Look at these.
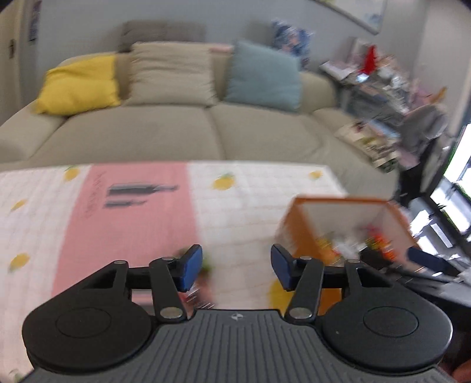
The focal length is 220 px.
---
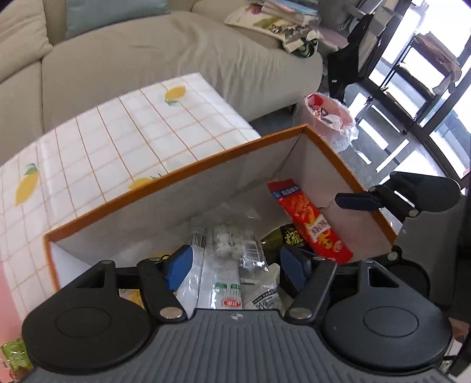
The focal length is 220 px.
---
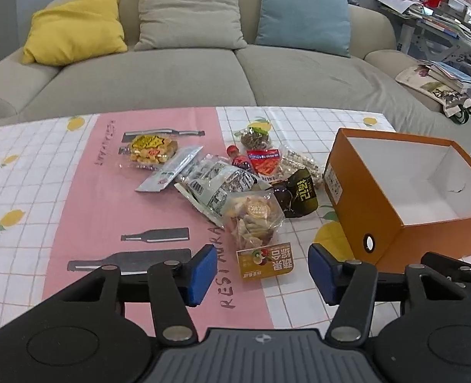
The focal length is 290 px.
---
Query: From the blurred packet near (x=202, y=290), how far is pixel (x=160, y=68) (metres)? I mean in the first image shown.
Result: 1.011
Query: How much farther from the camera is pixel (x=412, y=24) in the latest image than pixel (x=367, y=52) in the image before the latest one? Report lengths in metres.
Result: 0.447
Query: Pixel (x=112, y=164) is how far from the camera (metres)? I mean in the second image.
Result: 0.291
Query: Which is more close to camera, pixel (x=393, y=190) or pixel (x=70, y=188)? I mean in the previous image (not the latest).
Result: pixel (x=393, y=190)
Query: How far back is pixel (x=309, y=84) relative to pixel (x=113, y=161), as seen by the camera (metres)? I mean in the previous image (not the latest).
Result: 0.504
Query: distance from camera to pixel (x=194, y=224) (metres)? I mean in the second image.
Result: 0.270
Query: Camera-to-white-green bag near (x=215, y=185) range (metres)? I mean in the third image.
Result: 0.406
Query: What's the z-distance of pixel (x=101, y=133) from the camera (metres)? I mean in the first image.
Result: 0.652
